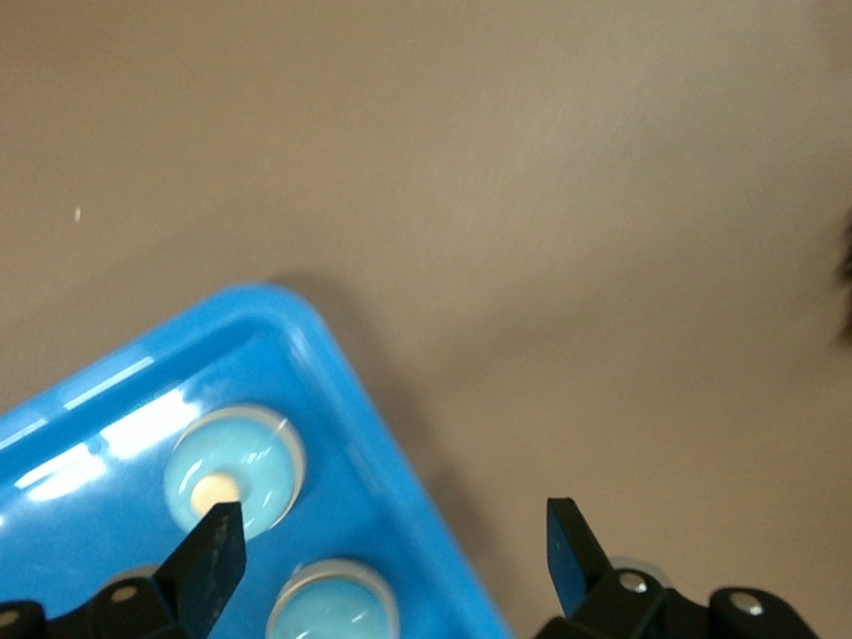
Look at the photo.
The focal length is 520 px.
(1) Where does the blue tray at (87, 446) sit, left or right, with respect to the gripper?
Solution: Left.
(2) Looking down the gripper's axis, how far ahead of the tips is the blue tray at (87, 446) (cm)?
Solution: 9.3 cm.
